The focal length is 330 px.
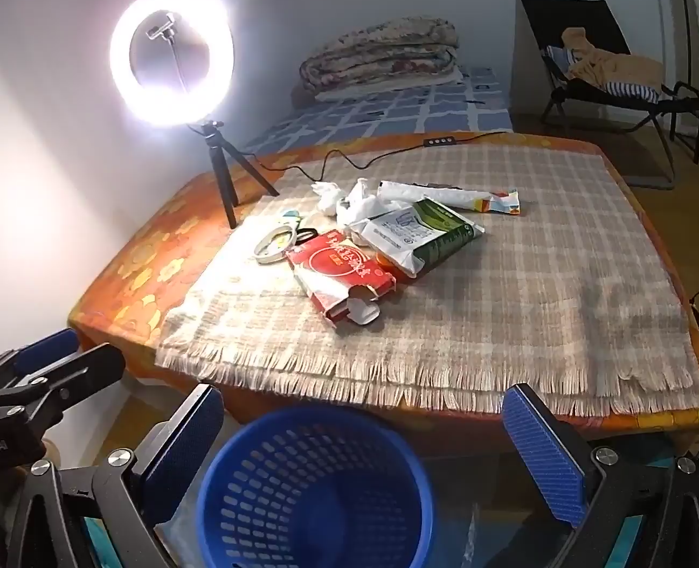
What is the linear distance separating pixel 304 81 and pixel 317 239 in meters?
1.28

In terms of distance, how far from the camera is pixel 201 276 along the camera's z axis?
493mm

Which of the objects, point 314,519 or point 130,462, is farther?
point 314,519

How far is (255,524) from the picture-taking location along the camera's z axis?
33.5 cm

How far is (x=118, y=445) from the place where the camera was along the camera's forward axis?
0.67 m

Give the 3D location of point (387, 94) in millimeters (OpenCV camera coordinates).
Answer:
(156, -810, 1248)

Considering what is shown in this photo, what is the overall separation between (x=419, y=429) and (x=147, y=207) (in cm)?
97.6

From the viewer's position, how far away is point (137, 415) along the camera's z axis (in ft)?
2.40

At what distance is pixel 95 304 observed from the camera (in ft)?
1.98

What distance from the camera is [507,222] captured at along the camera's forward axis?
1.289 ft

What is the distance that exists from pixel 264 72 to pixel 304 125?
487 mm

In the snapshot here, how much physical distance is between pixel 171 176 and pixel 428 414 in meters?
1.05

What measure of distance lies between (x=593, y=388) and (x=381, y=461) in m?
0.28

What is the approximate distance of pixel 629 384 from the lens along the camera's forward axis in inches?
8.05

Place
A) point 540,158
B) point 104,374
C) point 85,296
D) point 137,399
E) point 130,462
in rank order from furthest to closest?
1. point 137,399
2. point 85,296
3. point 540,158
4. point 104,374
5. point 130,462

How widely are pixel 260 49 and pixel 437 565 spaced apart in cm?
184.9

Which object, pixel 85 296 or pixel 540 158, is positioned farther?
pixel 85 296

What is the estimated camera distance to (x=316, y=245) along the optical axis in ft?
1.39

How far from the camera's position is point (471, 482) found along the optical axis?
0.43m

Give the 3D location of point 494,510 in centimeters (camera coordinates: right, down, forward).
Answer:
(21.9, 34.8, 38.5)

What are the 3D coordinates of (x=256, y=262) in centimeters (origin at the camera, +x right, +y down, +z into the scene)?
(-13.6, -3.2, 47.2)

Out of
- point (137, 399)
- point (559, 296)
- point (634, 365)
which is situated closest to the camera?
point (634, 365)
